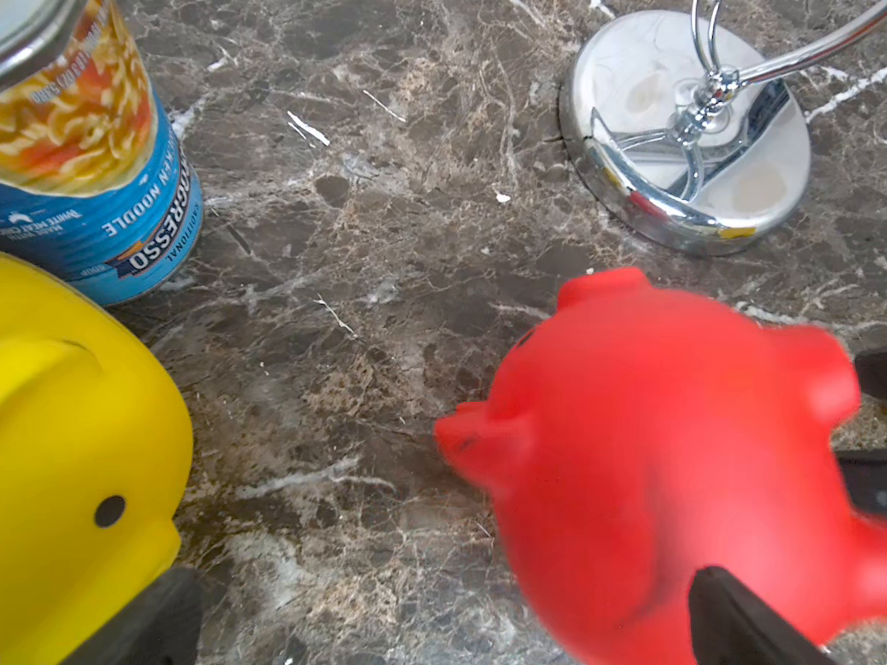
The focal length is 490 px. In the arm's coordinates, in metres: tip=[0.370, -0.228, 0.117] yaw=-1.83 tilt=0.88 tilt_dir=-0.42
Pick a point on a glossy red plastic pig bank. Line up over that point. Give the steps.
Glossy red plastic pig bank: at (646, 438)
Going straight down, the gripper lands at: (393, 565)
Error right in the picture ≈ 0.055 m
Error up in the picture ≈ 0.031 m
Picture right, in the arm's axes = (cos(yaw), sin(yaw)) = (cos(-1.83), sin(-1.83)) = (-0.256, -0.967)
Picture up, in the arm's axes = (-sin(yaw), cos(yaw)) = (0.967, -0.256)
Move = error right × picture right + error up × picture up = 0.055 × (-0.256, -0.967) + 0.031 × (0.967, -0.256) = (0.016, -0.061) m
Goal = tip + move = (0.370, -0.228) + (0.016, -0.061) = (0.386, -0.289) m
Length of the move = √(0.016² + (-0.061)²) = 0.063 m
Lined up before the move (within 0.02 m)? 0.063 ≥ 0.02, so no
